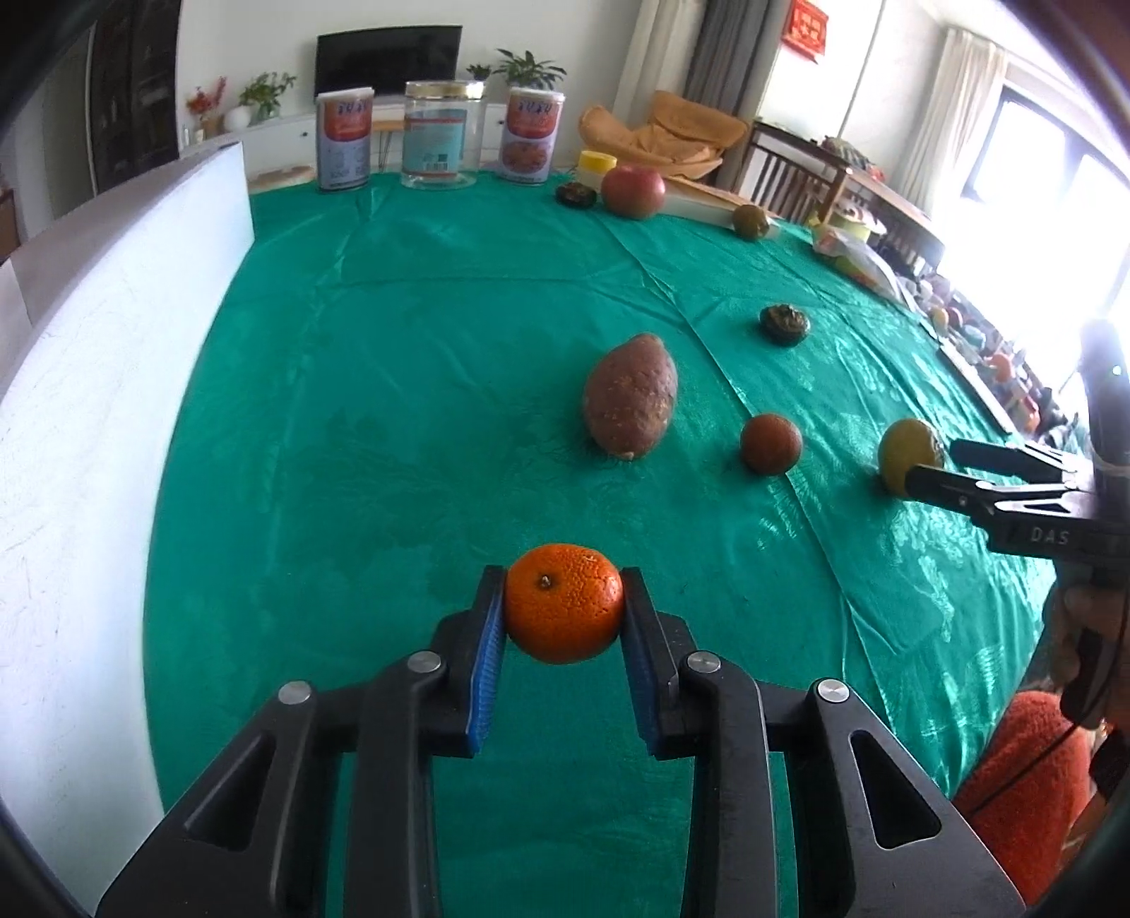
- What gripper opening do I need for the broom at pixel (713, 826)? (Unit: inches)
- I can't tell, because I don't see any broom.
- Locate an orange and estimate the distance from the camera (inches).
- (563, 602), 3.9 inches
